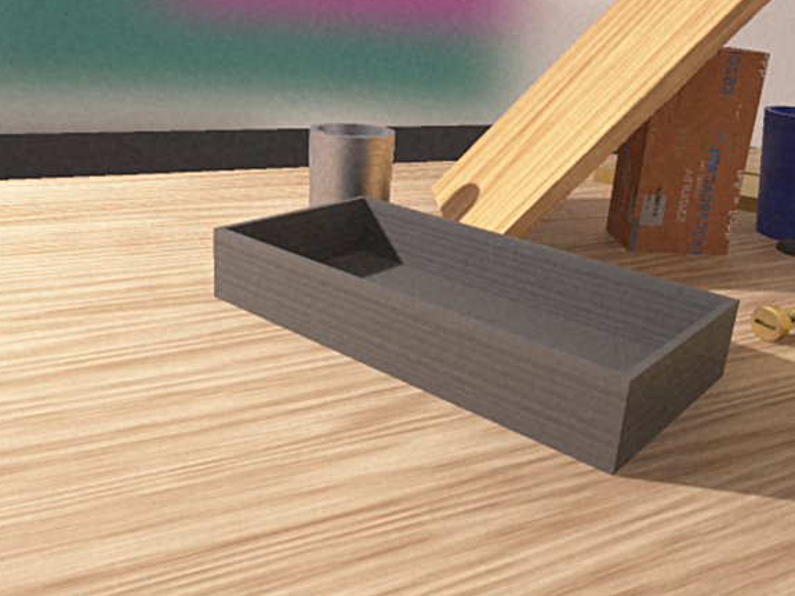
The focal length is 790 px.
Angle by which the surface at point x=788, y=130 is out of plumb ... 8°
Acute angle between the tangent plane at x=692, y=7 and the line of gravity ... 40°
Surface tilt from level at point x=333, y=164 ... 89°
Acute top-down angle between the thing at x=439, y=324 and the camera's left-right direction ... 40°
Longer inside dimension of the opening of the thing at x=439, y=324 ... 183 millimeters
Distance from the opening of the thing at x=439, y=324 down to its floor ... 28 millimeters
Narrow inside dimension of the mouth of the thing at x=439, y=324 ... 88 millimeters
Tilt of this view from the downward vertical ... 69°
